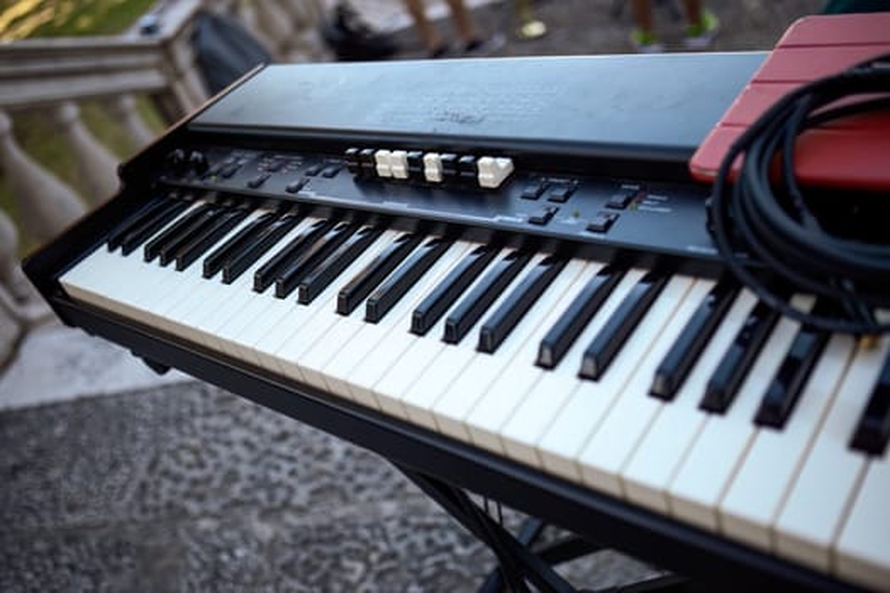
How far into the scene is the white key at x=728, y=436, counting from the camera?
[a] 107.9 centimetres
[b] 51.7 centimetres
b

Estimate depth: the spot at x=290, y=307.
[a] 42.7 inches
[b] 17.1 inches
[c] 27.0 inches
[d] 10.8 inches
c

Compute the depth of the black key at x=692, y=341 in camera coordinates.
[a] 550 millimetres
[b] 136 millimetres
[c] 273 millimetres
a

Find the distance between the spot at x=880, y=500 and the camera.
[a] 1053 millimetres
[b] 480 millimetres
b

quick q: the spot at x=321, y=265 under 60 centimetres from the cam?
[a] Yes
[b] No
b

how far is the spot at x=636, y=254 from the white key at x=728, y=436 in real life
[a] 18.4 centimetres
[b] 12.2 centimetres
b

